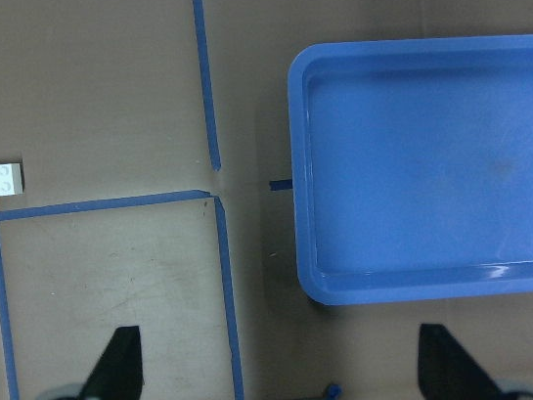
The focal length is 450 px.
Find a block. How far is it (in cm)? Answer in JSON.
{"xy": [2, 180], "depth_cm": 47.5}
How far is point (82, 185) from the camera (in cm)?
48.2
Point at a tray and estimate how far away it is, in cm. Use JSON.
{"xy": [295, 175], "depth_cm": 45.6}
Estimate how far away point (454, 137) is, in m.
0.491
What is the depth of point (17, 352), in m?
0.484
